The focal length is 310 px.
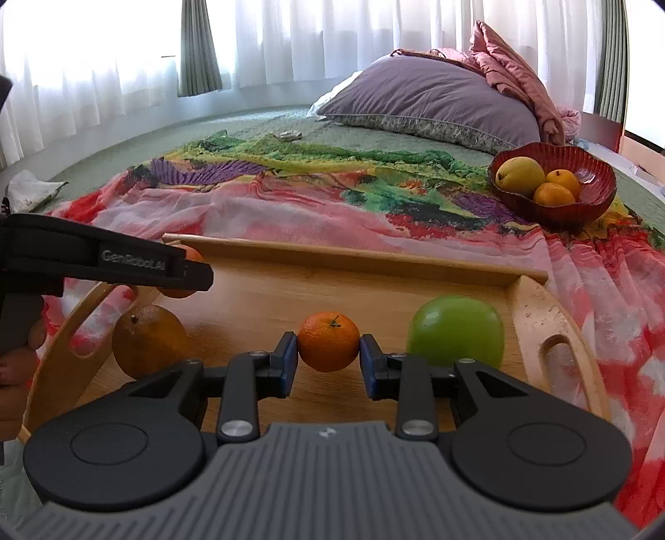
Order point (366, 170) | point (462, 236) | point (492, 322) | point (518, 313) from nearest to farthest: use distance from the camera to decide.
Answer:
point (492, 322) < point (518, 313) < point (462, 236) < point (366, 170)

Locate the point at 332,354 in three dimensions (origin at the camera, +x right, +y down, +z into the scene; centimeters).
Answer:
(0.1, 3.9, 13.3)

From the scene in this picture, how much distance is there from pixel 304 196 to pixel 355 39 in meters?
1.316

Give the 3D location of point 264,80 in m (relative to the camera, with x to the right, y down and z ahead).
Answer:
(-0.362, -1.003, 1.447)

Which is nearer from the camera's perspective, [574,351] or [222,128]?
[574,351]

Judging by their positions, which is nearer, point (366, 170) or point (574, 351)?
point (574, 351)

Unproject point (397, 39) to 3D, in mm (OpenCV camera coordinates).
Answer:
(318, -1069, 1157)

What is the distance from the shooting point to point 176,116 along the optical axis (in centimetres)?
144.0

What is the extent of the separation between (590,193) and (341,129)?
68.8 centimetres

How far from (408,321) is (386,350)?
32mm

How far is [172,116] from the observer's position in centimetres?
140.9

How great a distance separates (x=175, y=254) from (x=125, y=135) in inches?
57.94

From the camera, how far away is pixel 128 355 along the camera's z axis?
150mm

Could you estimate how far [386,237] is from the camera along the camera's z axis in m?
0.322

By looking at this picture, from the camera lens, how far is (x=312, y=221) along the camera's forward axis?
344 mm

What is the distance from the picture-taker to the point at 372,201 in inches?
15.37

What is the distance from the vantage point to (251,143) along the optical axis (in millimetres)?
732

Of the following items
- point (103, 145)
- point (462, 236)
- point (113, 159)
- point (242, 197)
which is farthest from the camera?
point (103, 145)

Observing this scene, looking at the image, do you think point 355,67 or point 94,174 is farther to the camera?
point 355,67

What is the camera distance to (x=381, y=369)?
10.0 cm

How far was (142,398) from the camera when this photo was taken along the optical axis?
6.1 cm

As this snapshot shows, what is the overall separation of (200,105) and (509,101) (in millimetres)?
1625

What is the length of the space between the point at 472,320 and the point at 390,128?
795 millimetres
